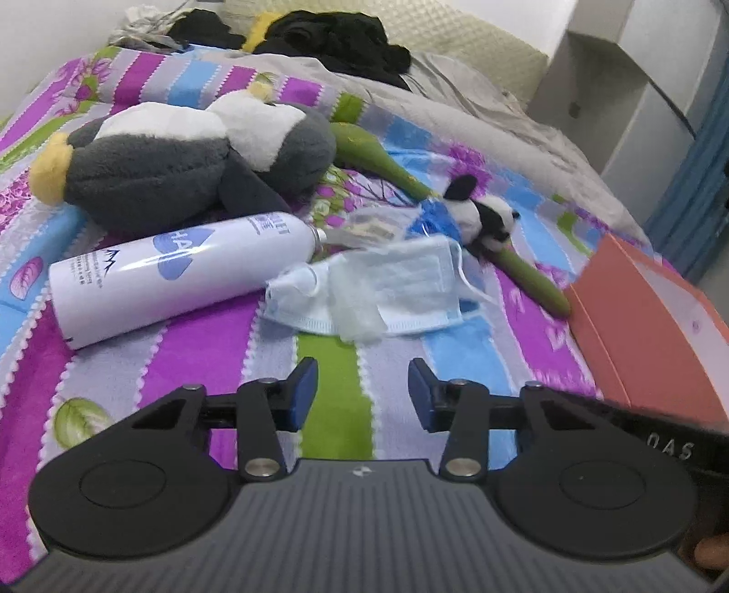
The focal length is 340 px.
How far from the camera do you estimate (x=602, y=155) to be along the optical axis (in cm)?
154.9

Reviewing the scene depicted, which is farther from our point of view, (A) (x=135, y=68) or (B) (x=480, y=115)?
(B) (x=480, y=115)

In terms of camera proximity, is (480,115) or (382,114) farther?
(480,115)

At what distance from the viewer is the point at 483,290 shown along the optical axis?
0.323 m

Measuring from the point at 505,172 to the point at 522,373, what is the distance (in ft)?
1.452

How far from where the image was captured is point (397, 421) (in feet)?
0.690

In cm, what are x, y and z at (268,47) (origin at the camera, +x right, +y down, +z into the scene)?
(-26.0, -65.3, 73.4)

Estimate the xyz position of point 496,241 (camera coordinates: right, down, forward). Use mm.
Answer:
(155, -54, 375)

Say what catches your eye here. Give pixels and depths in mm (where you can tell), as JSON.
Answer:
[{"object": "white spray can", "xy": [177, 278], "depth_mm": 197}, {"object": "orange box", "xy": [638, 319], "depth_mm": 263}, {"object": "small panda toy", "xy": [483, 216], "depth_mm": 353}, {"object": "face masks", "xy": [391, 287], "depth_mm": 289}, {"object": "blue curtain", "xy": [692, 174]}, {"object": "grey-and-white penguin toy", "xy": [182, 169], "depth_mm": 228}]

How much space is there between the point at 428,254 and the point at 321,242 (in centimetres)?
9.5

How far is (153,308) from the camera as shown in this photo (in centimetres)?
19.1

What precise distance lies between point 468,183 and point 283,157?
190 millimetres

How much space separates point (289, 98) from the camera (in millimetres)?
493

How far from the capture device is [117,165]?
185 millimetres

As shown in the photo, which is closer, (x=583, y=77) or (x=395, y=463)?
(x=395, y=463)

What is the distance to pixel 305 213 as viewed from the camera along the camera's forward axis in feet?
1.129

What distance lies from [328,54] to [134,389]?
924 mm

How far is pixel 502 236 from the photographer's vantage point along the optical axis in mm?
370
